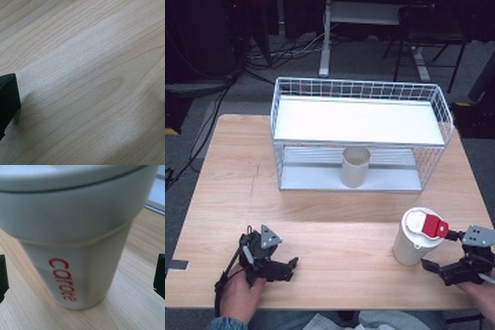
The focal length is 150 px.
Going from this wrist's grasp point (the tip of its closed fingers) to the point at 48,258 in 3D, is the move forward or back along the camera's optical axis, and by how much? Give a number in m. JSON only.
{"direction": "back", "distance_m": 0.033}

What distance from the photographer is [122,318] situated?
148 millimetres

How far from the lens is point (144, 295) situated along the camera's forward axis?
162mm

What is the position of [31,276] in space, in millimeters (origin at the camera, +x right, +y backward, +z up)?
(-62, -179, -35)

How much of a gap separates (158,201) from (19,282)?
237 mm

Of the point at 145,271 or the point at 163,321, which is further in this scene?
the point at 145,271

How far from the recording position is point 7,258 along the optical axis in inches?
7.77

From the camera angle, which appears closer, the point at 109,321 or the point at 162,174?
the point at 109,321

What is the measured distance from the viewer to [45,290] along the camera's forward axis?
0.166 metres

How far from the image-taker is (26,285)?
171 millimetres

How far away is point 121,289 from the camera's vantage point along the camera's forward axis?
16.7cm

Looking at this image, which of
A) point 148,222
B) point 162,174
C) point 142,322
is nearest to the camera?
point 142,322

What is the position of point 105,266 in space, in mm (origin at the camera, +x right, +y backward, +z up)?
(15, -101, -13)

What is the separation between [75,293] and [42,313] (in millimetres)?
59

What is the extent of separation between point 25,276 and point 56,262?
115 millimetres

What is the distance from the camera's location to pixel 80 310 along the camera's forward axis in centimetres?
15.3

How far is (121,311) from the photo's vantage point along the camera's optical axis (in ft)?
0.500

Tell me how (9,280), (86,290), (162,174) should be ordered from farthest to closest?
(162,174) → (9,280) → (86,290)

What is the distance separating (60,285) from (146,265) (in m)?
0.123

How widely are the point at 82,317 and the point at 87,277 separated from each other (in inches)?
2.75

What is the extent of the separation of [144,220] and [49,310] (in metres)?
0.188

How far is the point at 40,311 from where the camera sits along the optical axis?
15.2cm

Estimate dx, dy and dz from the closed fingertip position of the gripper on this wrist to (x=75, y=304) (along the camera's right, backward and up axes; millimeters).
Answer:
(-4, -25, -46)

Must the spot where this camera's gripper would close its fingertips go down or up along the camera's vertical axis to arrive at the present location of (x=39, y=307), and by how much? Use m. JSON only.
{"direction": "down", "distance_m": 0.057}

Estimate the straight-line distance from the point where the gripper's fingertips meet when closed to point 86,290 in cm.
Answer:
2.7

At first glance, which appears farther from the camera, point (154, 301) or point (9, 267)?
point (9, 267)

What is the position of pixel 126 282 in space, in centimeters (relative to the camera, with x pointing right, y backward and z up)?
(4.8, -17.3, -3.9)
